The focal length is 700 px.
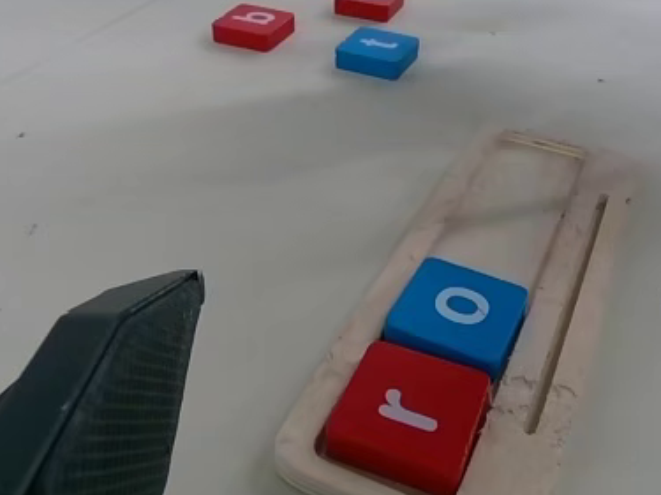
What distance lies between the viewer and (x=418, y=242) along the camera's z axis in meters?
0.20

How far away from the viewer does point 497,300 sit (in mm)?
169

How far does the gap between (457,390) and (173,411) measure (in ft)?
0.24

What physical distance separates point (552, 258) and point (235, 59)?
0.610 feet

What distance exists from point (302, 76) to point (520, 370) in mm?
189

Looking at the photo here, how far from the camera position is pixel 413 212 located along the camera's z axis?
221 millimetres

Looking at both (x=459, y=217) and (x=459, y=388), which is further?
(x=459, y=217)

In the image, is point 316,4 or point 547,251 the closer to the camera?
point 547,251

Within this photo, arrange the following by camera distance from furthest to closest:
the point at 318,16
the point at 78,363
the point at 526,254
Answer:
the point at 318,16, the point at 526,254, the point at 78,363

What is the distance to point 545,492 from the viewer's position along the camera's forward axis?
13.3cm

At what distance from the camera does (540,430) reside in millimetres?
144

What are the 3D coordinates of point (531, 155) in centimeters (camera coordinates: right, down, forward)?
(7.2, -3.3, 24.4)

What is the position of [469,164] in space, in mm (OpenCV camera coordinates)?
(48, -28, 236)

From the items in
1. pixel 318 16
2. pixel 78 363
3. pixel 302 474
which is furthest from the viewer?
pixel 318 16

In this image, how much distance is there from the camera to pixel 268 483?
144 mm

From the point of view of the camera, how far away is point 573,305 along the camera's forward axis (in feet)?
0.58

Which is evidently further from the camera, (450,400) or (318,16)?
(318,16)

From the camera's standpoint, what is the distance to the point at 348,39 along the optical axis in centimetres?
31.0

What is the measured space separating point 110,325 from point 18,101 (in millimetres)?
236

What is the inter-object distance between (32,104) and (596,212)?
213 mm

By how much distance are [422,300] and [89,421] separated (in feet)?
0.37

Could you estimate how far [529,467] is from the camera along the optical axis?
5.40 inches

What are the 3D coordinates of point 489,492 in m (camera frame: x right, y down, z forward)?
(0.031, 0.048, 0.133)
